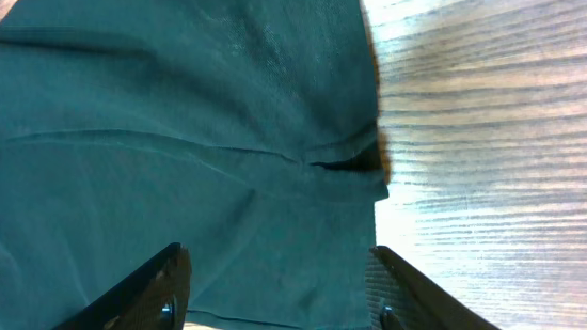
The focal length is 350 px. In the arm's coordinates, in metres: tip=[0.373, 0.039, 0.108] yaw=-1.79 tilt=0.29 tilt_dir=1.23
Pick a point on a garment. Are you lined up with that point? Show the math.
Garment: at (157, 106)
Where the gripper would land: (333, 128)
Error right in the picture ≈ -0.107 m
Error up in the picture ≈ 0.004 m
Picture right, in the arm's axes = (cos(yaw), sin(yaw)) = (cos(-1.79), sin(-1.79)) = (-0.217, -0.976)
Picture up, in the arm's axes = (-sin(yaw), cos(yaw)) = (0.976, -0.217)
Move = error right × picture right + error up × picture up = -0.107 × (-0.217, -0.976) + 0.004 × (0.976, -0.217) = (0.027, 0.104) m
Goal = tip + move = (0.373, 0.039) + (0.027, 0.104) = (0.400, 0.143) m
Length of the move = √(0.027² + 0.104²) = 0.107 m
Lined up (within 0.02 m)? 0.107 ≥ 0.02, so no
